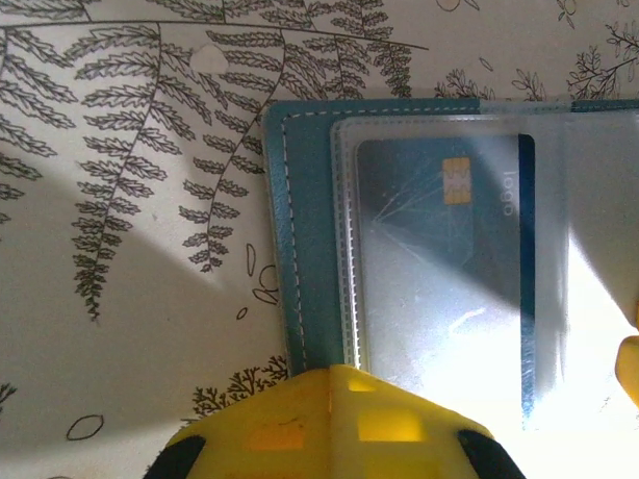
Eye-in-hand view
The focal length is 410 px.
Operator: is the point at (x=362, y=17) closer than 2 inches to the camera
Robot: no
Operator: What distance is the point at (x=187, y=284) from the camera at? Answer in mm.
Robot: roughly 83 millimeters
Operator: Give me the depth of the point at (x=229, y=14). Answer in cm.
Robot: roughly 8.3 centimeters
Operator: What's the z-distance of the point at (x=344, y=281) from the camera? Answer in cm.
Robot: roughly 9.0 centimeters
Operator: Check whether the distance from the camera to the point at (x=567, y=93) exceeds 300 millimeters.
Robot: no
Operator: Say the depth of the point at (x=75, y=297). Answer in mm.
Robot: roughly 74 millimeters
